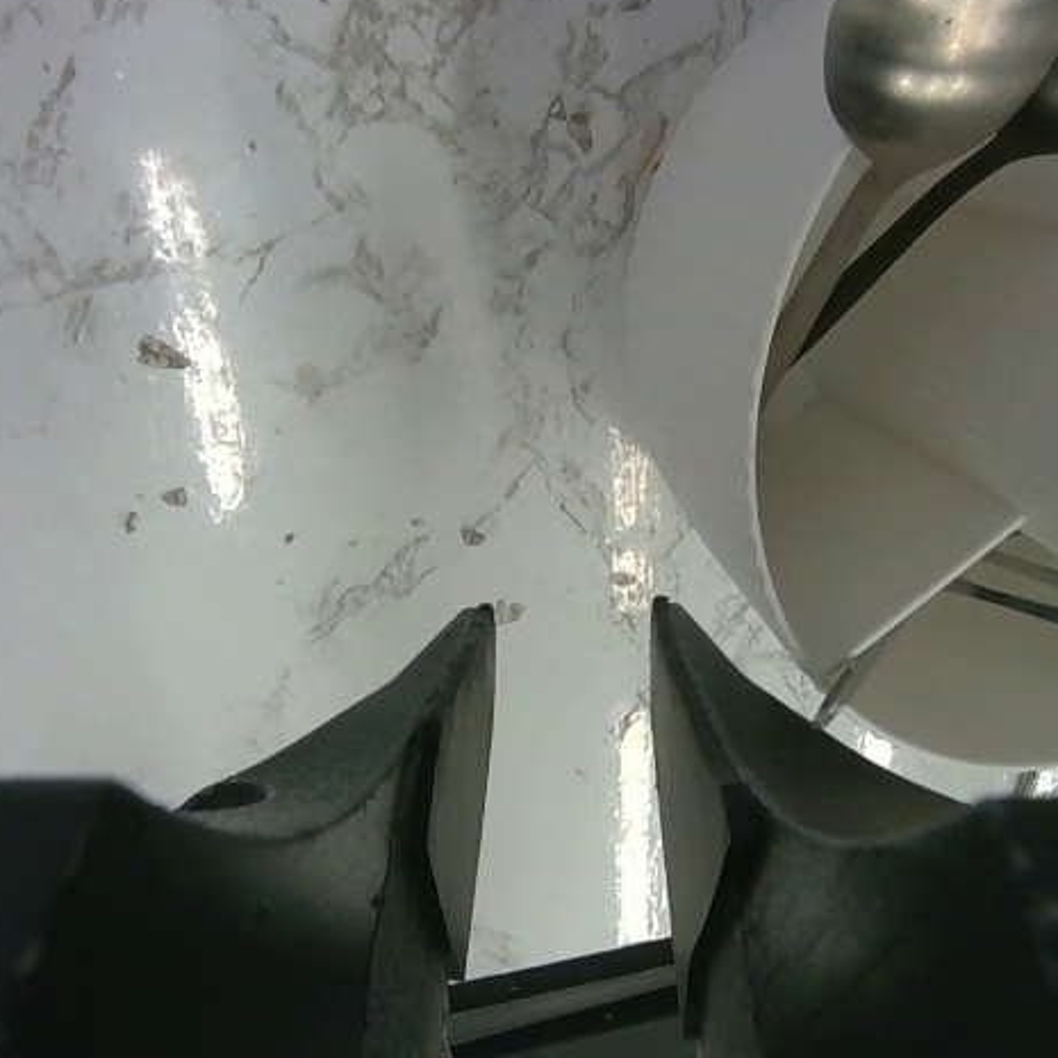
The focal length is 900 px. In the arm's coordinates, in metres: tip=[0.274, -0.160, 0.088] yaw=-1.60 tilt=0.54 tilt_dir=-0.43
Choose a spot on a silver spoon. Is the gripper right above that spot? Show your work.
Silver spoon: at (938, 51)
Spot straight below the gripper: (499, 471)
Offset right in the picture ≈ 0.039 m
Offset up in the picture ≈ 0.084 m
Picture right, in the arm's axes = (cos(yaw), sin(yaw)) = (cos(-1.60), sin(-1.60)) = (-0.029, -1.000)
Picture up, in the arm's axes = (-sin(yaw), cos(yaw)) = (1.000, -0.029)
Move = offset right * picture right + offset up * picture up = 0.039 * (-0.029, -1.000) + 0.084 * (1.000, -0.029) = (0.083, -0.041) m
New position = tip + move = (0.274, -0.160) + (0.083, -0.041) = (0.357, -0.201) m
Distance to move = sqrt(0.083^2 + (-0.041)^2) = 0.093 m
Lined up (within 0.02 m)? 0.093 >= 0.02, so no
